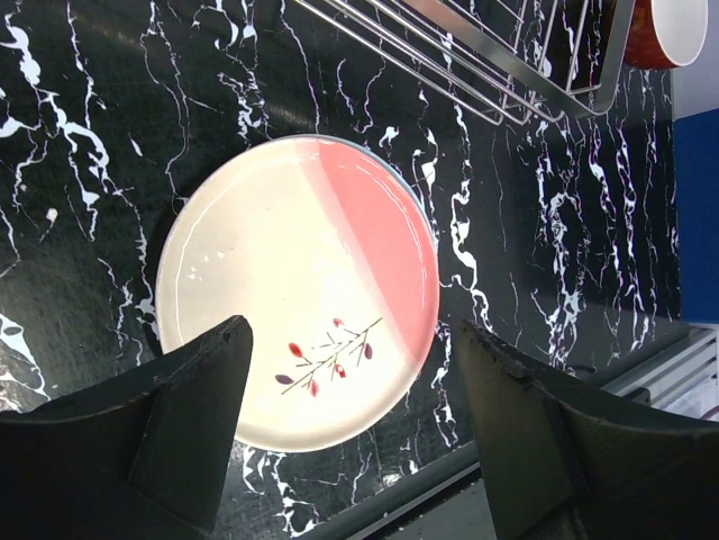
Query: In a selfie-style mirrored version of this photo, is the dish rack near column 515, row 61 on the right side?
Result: no
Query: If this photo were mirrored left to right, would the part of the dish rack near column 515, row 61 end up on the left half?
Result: yes
